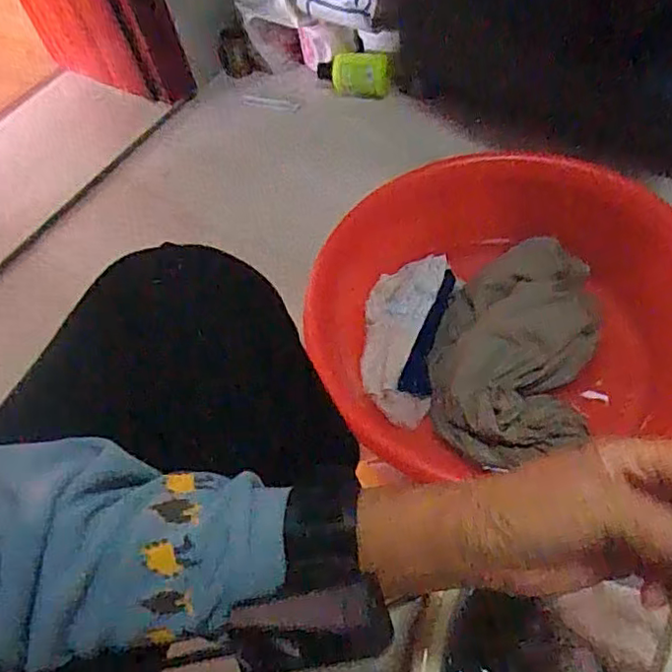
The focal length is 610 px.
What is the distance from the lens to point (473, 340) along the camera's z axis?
0.812m

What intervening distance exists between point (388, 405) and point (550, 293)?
0.266 m

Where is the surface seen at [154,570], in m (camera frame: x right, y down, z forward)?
(-0.083, 0.111, 0.292)

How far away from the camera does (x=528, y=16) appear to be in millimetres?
1039

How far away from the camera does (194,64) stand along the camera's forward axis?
1.282 meters

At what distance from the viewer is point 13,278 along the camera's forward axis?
113.1 centimetres

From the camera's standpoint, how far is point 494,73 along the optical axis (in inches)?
45.37

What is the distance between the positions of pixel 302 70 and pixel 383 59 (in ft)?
0.593

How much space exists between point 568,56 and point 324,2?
1.465 ft

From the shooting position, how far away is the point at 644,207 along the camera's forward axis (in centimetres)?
82.2

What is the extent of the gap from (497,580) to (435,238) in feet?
2.144

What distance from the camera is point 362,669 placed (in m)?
0.666

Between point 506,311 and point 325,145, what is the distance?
0.653 m

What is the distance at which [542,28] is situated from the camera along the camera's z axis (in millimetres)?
1049

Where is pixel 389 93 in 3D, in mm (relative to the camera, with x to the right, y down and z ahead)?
(116, -471, 1216)

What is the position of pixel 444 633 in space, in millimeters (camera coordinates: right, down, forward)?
(87, 229, 455)

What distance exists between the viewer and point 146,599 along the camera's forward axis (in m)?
0.292
